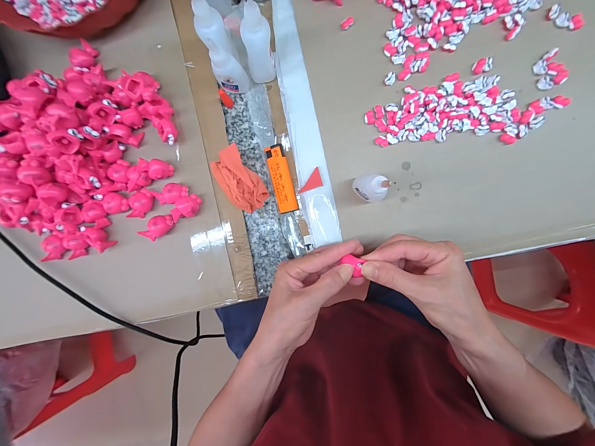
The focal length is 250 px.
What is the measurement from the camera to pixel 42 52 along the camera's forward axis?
33.0 cm

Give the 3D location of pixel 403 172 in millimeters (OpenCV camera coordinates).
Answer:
(124, -59, 292)

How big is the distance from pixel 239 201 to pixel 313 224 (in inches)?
3.64

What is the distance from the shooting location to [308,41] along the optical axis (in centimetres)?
29.7

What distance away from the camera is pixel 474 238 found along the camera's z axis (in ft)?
0.958

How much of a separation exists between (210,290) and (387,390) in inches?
8.66

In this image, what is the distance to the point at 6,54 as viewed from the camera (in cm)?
31.1

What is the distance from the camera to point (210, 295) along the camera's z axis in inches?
12.22

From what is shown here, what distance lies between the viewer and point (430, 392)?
24.0 centimetres

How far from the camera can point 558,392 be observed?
0.826 feet

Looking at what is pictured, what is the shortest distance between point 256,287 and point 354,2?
35.7cm

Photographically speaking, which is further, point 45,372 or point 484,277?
point 484,277

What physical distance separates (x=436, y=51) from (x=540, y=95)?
12.0cm

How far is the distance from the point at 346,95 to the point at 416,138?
0.311 feet

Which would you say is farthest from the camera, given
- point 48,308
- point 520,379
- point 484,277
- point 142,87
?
point 484,277

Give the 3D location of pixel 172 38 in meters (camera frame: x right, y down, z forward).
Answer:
(-0.152, -0.224, 0.303)

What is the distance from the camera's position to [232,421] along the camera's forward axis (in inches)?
10.48

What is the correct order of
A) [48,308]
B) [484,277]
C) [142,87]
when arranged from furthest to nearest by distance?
[484,277]
[48,308]
[142,87]

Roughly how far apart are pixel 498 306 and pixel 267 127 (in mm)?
914

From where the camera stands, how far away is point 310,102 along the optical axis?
296mm

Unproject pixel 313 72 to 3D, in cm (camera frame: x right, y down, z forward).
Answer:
(1.8, -17.9, 29.6)

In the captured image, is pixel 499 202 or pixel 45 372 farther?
pixel 45 372

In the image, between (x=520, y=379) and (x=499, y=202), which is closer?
(x=520, y=379)
